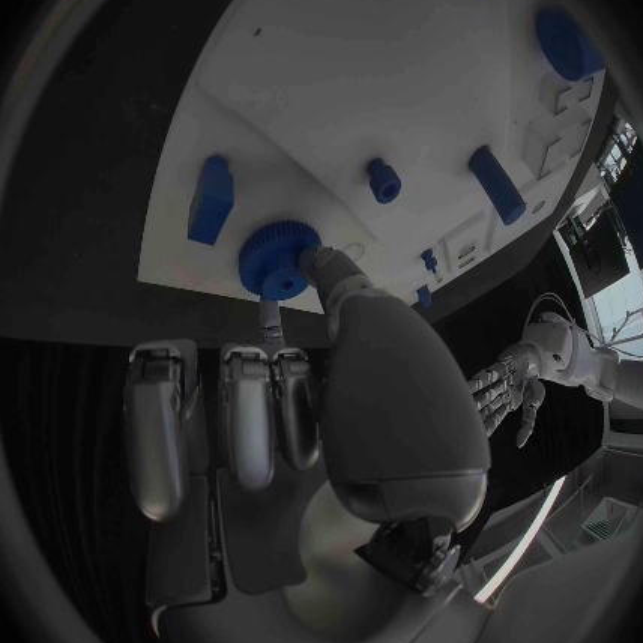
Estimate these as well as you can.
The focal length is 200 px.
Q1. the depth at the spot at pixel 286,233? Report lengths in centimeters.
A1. 11.4 centimeters

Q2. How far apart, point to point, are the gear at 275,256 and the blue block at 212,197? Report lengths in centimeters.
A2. 6.0 centimeters

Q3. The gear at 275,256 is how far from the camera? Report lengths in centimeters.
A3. 12.0 centimeters

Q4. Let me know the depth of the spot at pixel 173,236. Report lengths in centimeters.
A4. 9.3 centimeters

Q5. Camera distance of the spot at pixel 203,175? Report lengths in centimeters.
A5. 6.4 centimeters

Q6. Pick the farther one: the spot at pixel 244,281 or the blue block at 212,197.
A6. the spot at pixel 244,281

